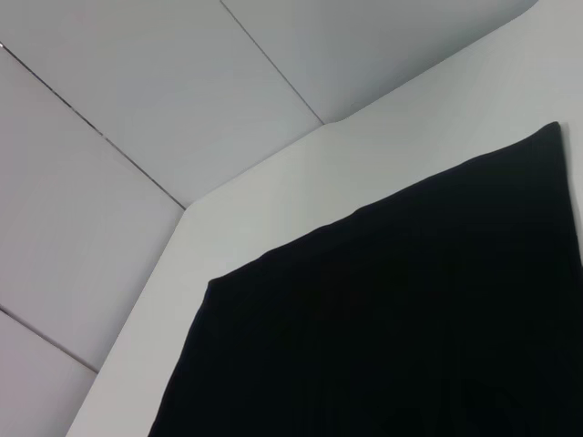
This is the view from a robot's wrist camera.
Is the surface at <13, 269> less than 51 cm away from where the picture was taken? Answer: No
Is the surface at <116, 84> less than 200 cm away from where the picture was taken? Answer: Yes
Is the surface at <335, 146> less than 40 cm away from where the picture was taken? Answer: No
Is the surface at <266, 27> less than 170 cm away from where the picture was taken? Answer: Yes
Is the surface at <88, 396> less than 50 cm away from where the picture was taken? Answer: No
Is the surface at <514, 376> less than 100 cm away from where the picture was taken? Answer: Yes
